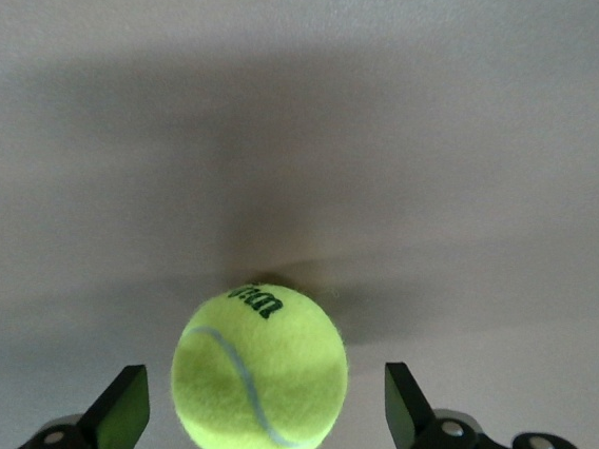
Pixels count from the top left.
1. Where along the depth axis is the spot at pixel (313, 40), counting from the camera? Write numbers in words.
one hundred thirty-three millimetres
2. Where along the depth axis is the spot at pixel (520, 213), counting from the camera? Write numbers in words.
one hundred fifty-seven millimetres
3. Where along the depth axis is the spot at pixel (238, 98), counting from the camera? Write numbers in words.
one hundred forty-one millimetres
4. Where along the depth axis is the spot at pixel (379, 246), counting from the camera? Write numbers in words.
one hundred sixty-three millimetres
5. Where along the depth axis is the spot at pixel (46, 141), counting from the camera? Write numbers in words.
one hundred forty-nine millimetres
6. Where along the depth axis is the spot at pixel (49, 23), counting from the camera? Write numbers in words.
one hundred thirty-three millimetres
